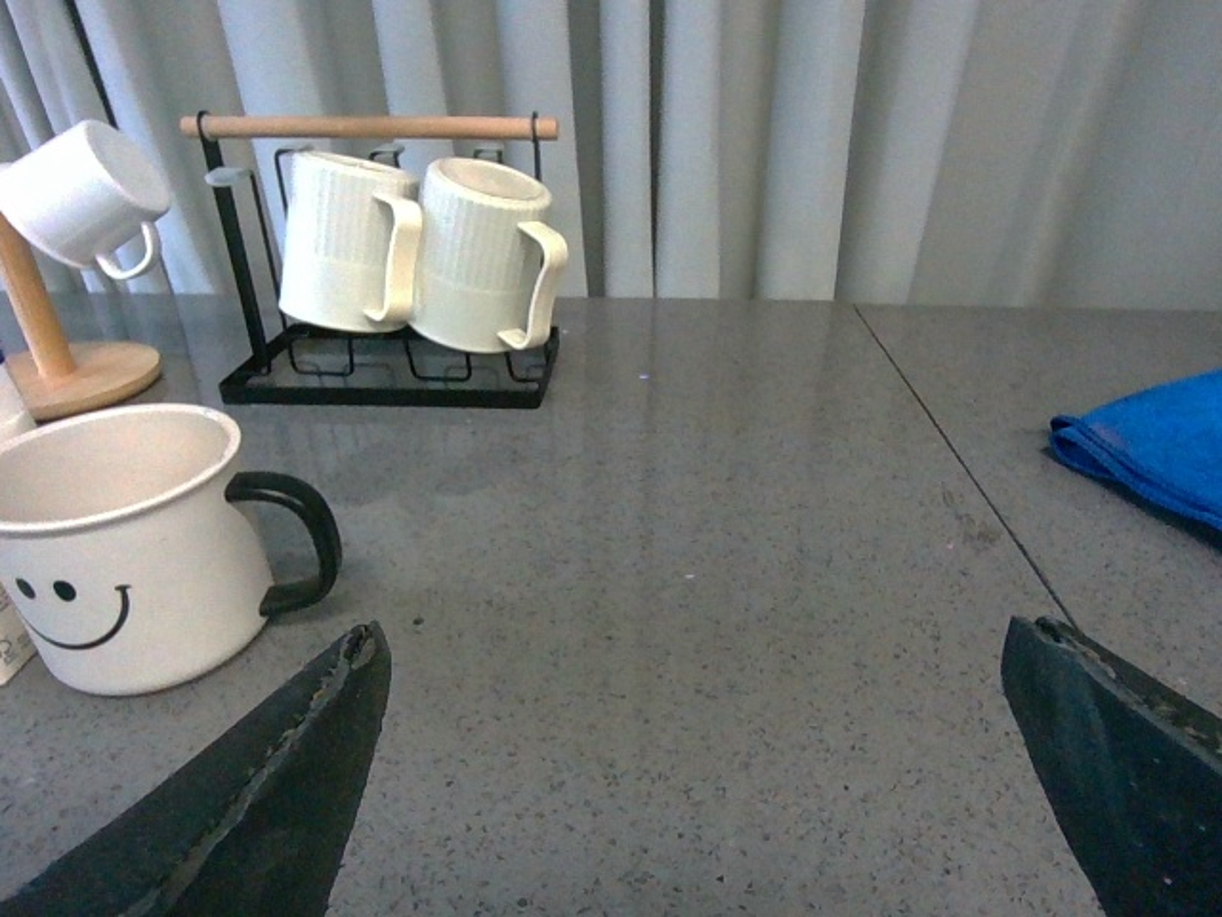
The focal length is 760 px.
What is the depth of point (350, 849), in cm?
24.4
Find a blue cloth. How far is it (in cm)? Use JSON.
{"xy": [1152, 440], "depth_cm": 43.8}
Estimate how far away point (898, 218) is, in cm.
71.0
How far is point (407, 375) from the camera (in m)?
0.575
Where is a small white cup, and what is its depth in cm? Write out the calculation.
Location: (354, 214)
Edge pixels: (343, 331), (359, 160)
Size in pixels = √((359 - 343)² + (331 - 160)²) = 172 px
Physical size ≈ 10.4 cm
Depth = focal length × physical size / size in pixels = 760 × 10.4 / 172 = 46.0 cm
